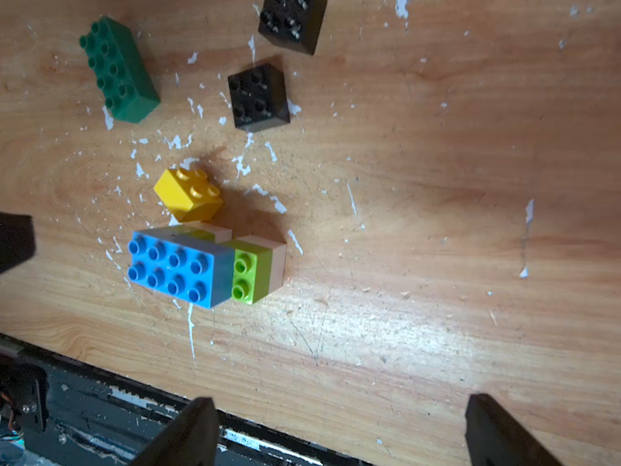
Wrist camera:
**Taking the spot at 530,340 as the reference, how far behind it is the spot at 58,412 in depth?
A: 18.2 in B: 39.6 in C: 8.3 in D: 86.1 in**
C

**Measure the straight-line distance from the spot at 58,412 to the spot at 37,459.
A: 3.2 in B: 12.3 in C: 1.6 in D: 6.3 in**
A

**Are the camera and the spot at 553,451 separated by more than 3.6 in?
A: Yes B: No**
A

**Is the spot at 220,300 more in the foreground than the spot at 37,459?
A: No B: Yes**
B

**Using depth, how far is the spot at 475,316 from the spot at 530,340?
A: 1.3 in B: 4.9 in C: 2.5 in**
A

**How far apart are the spot at 220,300 and the spot at 459,394 in real space, point to point?
A: 25.6 in B: 6.4 in C: 12.8 in D: 3.2 in**
B

